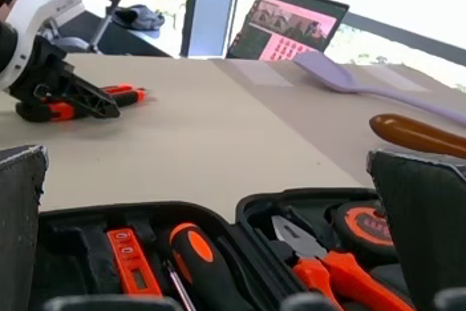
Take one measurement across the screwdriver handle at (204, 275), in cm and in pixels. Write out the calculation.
Actual span ≈ 2.3 cm
Edge pixels: (191, 286), (224, 261)
Span in the image = √((224 − 191)² + (286 − 261)²) = 41 px
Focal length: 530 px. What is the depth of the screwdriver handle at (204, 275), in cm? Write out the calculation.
Depth = focal length × actual span / span in the image = 530 × 2.3 / 41 = 29.7 cm
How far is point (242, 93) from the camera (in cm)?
65.4
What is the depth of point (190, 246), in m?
0.307
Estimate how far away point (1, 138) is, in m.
0.448
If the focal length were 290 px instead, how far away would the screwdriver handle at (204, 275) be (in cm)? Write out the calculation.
Depth = focal length × actual span / span in the image = 290 × 2.3 / 41 = 16.3 cm
